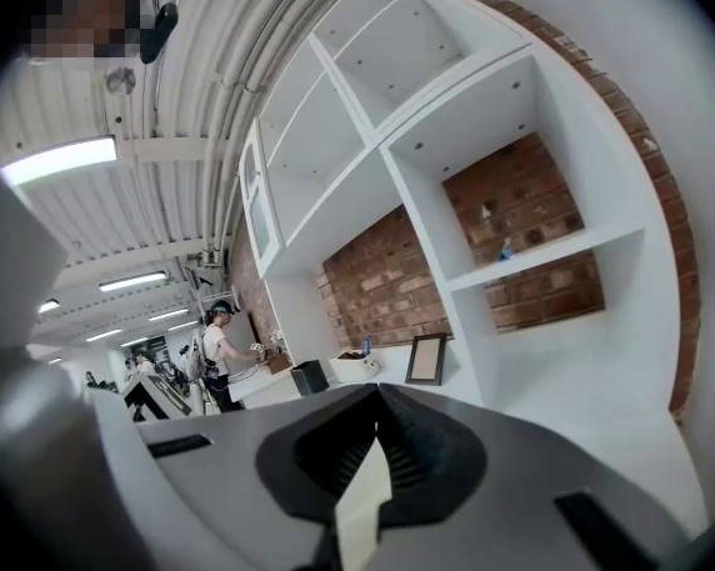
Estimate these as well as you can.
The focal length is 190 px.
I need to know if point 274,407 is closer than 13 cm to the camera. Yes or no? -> Yes
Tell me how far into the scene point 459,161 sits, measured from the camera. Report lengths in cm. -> 33.0
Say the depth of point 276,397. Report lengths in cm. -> 106.1
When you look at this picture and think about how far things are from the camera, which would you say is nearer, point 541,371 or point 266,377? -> point 541,371
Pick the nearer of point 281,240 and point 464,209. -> point 464,209
